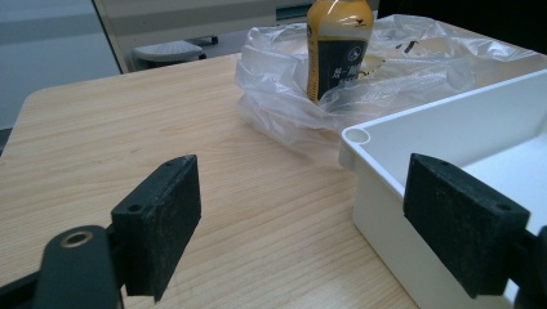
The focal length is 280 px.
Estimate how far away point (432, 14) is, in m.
1.42
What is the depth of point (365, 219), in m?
0.21
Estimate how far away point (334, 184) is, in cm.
26.3
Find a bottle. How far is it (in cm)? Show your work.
Pixel: (338, 49)
Endpoints: (308, 51), (364, 51)
Apparent span = 364 - 308 = 56 px
True span ≈ 4.9 cm
Depth = focal length · true span / apparent span = 280 · 4.9 / 56 = 24.5 cm
